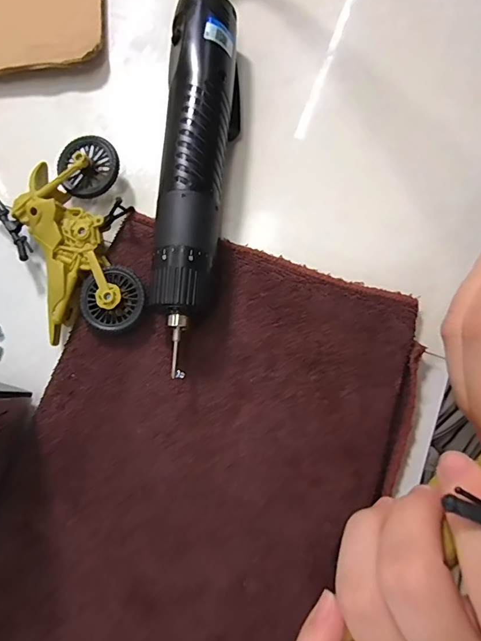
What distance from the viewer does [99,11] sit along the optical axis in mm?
272

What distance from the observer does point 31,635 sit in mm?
202

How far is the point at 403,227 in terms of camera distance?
9.79 inches

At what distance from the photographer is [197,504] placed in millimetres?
216

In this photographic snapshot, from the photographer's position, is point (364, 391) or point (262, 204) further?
point (262, 204)

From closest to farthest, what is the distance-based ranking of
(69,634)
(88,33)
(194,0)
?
1. (69,634)
2. (194,0)
3. (88,33)

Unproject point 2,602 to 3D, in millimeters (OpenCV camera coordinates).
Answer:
(-122, 145, 205)

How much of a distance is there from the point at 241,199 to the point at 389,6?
16.9 cm

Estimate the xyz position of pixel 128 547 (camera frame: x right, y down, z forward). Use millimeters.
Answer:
(-59, 120, 211)

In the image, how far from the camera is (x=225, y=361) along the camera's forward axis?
0.228 metres

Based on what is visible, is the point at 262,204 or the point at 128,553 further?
the point at 262,204

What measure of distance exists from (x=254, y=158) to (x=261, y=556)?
0.233m

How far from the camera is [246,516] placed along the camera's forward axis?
0.703 ft

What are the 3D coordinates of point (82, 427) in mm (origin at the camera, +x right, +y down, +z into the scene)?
(-88, 60, 224)

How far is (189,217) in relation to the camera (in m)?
0.211

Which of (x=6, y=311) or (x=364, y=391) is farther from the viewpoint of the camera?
(x=6, y=311)

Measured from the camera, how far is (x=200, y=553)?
210mm

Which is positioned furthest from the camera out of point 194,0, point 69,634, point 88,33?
point 88,33

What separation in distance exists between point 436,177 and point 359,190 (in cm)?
4.6

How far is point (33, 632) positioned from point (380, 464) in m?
0.198

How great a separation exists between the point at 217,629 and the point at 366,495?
0.334ft

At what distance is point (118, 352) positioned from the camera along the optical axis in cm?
23.2

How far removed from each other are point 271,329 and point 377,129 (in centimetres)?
15.0
